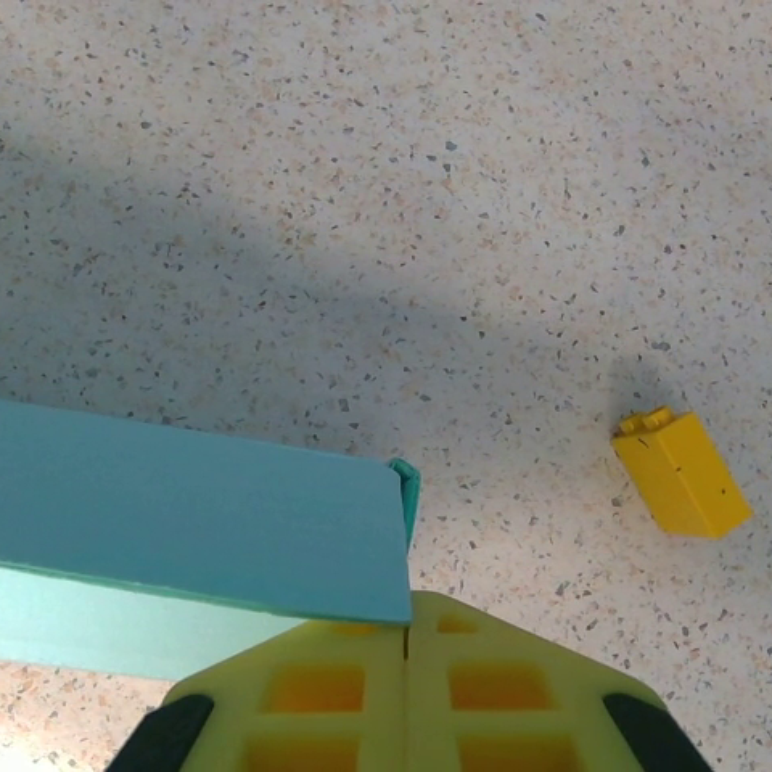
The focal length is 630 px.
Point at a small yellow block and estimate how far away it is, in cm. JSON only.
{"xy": [681, 472], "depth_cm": 19.6}
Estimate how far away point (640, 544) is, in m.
0.223
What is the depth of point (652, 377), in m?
0.233
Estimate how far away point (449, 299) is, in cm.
22.7
